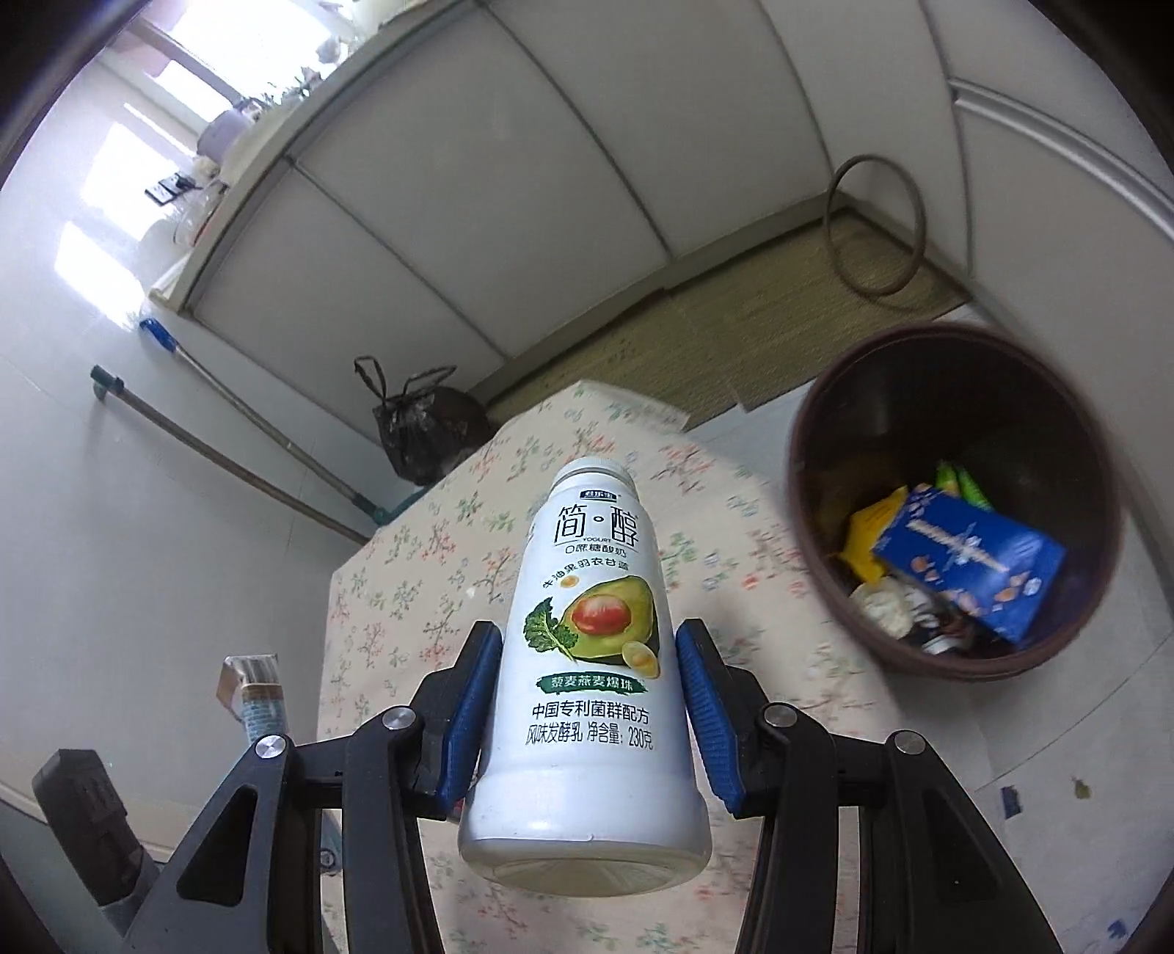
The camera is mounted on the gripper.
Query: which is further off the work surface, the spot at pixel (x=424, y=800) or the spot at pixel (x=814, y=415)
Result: the spot at pixel (x=424, y=800)
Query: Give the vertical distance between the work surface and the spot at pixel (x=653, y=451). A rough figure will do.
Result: around 0 inches
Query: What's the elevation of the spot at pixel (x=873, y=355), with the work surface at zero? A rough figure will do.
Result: around 1 inch
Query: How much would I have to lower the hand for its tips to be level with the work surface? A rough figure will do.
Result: around 7 inches
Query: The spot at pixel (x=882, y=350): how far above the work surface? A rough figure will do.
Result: around 1 inch
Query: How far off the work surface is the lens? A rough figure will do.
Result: around 12 inches
